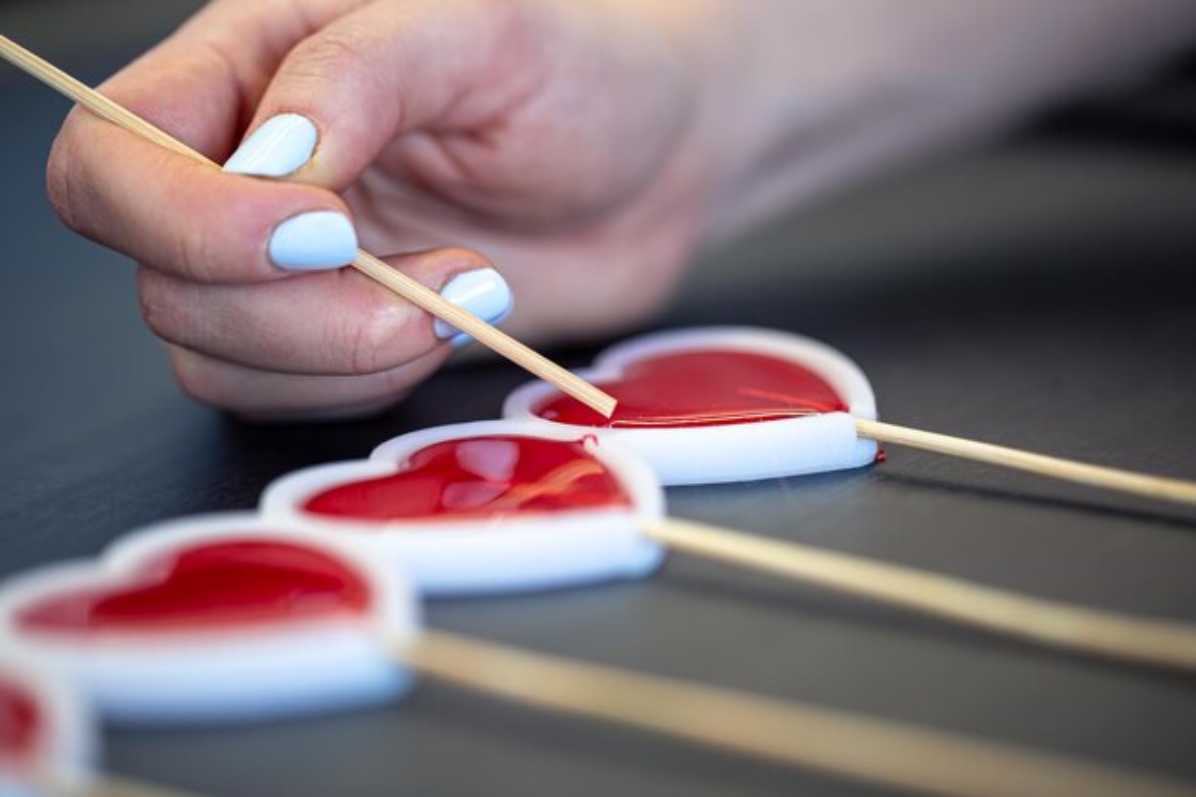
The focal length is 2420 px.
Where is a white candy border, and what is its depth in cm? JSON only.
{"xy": [490, 539], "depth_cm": 30.6}
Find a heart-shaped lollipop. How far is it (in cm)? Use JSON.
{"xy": [484, 509], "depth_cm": 31.6}
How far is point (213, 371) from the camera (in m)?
0.37
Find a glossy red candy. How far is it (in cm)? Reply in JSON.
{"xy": [207, 593], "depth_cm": 29.3}
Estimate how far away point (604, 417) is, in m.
0.35
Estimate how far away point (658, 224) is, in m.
0.43
